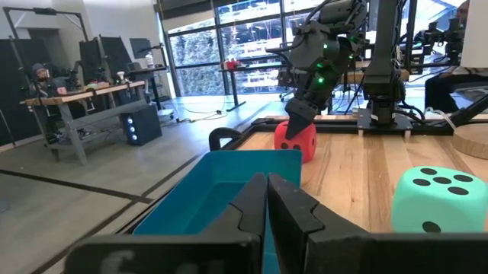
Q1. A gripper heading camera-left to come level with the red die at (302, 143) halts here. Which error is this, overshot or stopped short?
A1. overshot

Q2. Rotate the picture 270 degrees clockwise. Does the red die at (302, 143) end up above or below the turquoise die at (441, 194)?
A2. below

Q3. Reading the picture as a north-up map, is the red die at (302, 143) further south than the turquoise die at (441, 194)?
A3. no

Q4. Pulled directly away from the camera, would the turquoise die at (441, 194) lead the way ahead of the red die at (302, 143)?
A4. no

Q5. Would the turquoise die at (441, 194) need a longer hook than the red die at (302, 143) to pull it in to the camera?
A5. no

